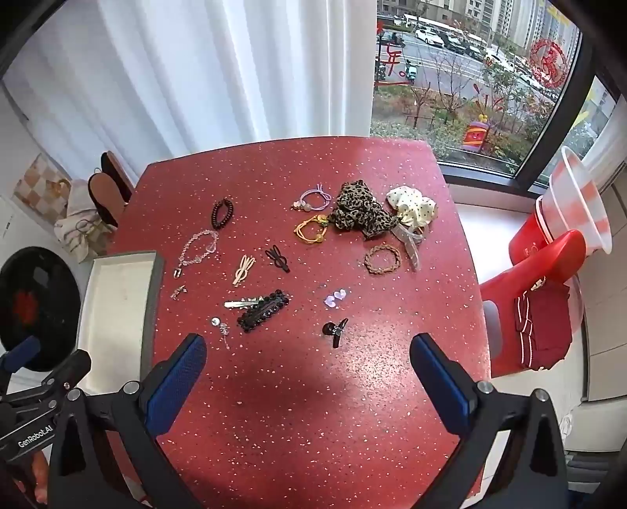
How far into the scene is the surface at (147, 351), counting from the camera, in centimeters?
31.8 cm
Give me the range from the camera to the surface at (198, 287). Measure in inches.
14.7 in
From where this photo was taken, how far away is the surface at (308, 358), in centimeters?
31.8 cm
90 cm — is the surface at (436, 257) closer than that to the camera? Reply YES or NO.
YES
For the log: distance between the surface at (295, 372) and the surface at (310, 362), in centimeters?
2.5 cm
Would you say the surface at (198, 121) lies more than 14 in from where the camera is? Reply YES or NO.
YES
